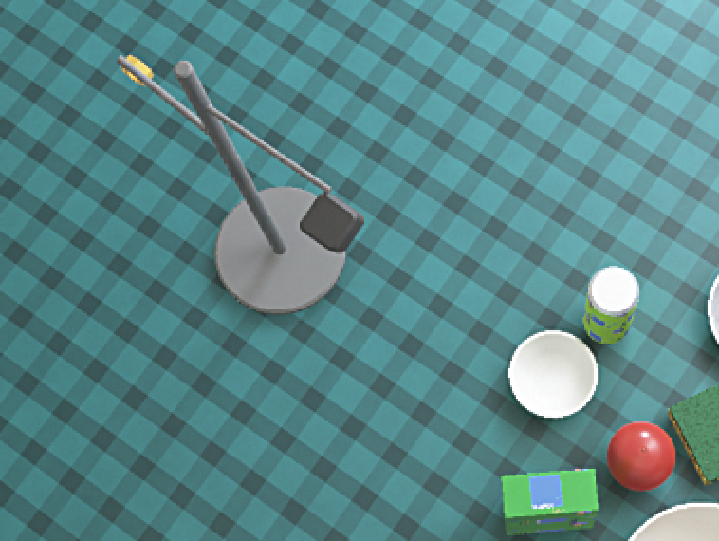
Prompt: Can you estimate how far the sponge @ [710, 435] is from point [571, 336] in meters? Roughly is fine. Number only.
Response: 0.2

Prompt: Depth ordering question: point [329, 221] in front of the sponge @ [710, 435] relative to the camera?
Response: yep

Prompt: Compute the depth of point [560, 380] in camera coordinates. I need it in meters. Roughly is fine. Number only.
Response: 1.6

